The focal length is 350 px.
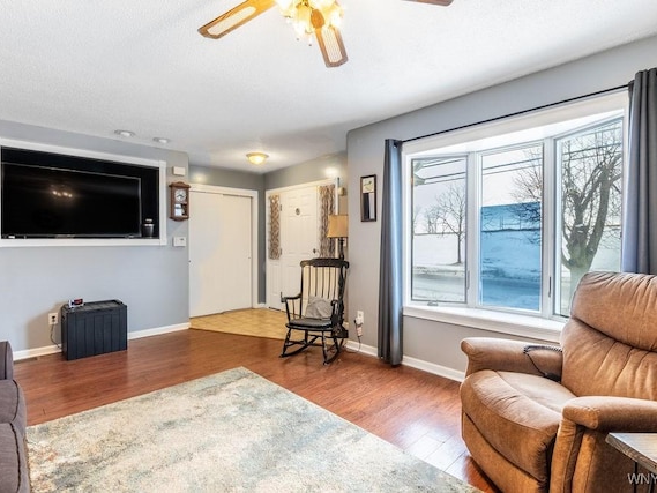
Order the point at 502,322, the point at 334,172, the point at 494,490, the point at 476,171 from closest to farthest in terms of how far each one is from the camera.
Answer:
the point at 494,490 < the point at 502,322 < the point at 476,171 < the point at 334,172

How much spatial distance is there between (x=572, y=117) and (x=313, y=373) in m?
2.75

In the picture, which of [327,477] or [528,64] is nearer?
[327,477]

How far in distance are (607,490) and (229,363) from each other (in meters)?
2.86

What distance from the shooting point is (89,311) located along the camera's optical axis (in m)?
3.61

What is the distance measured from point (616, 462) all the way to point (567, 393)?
21.2 inches

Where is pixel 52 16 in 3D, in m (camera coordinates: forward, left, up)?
(1.84, 1.45, 1.21)

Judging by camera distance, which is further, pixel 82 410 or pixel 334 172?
pixel 334 172

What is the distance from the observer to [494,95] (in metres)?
2.73

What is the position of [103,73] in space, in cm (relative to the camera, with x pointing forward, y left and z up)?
(246, 158, 122)

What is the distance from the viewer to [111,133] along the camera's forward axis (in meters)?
3.82

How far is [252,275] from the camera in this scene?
19.8 ft

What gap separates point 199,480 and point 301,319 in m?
1.95

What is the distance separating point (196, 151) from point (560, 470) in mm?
4644

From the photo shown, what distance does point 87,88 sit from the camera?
8.82ft

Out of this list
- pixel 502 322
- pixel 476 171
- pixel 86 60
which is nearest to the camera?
pixel 86 60

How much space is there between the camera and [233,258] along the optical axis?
5.77 m

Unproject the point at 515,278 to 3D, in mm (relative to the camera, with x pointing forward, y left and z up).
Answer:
(3041, -1610, -278)

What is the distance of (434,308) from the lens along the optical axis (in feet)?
10.5

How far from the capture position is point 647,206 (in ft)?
6.53

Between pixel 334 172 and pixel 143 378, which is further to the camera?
pixel 334 172

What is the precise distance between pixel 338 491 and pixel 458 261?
2.31 meters

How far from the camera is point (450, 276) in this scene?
11.1ft
